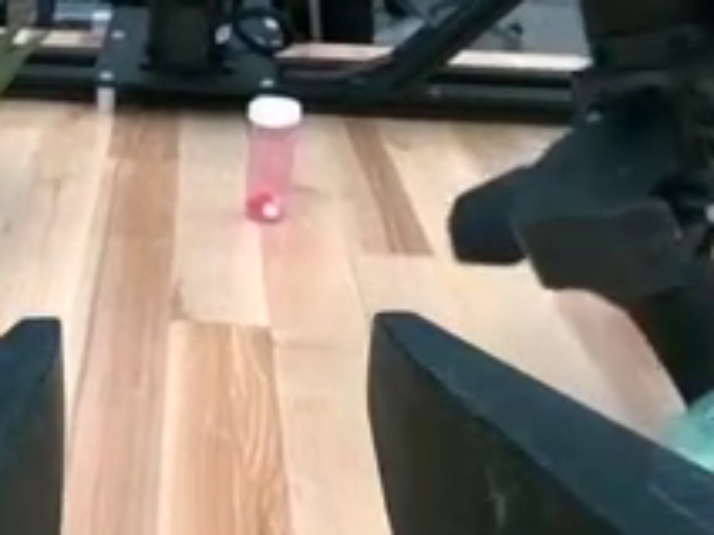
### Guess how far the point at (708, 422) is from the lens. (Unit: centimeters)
Its depth is about 43.7 cm.

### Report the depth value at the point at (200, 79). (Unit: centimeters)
Estimated at 74.1 cm.

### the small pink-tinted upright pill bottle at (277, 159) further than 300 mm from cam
Yes.

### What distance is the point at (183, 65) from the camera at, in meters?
Close to 0.750 m.

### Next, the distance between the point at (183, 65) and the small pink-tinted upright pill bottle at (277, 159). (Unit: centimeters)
Roughly 20.3 cm in a straight line.

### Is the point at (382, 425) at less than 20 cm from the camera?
Yes.

